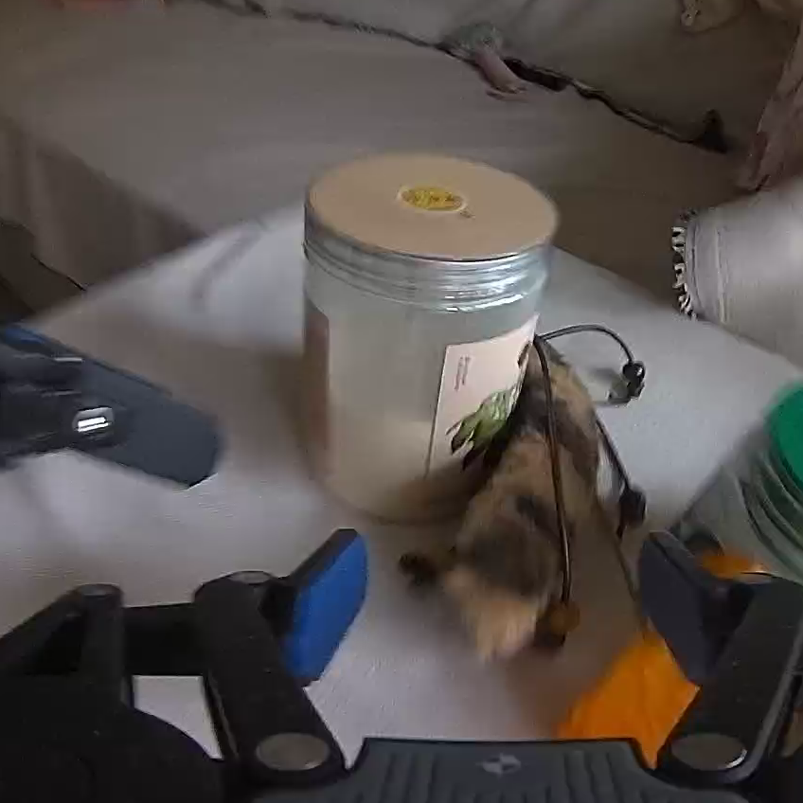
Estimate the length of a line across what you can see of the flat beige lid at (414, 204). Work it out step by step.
Physical span ≈ 7.3 cm
Endpoints: (308, 192), (556, 221)
Span in the image = √((556 − 308)² + (221 − 192)²) = 250 px
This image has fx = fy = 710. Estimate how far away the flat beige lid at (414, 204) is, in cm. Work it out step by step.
Depth = focal length × physical span / span in the image = 710 × 7.3 / 250 = 20.7 cm
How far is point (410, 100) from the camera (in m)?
0.77
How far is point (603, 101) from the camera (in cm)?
89.6
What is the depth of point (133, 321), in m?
0.29
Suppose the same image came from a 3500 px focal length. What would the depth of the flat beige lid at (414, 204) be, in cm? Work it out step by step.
Depth = focal length × physical span / span in the image = 3500 × 7.3 / 250 = 102.2 cm
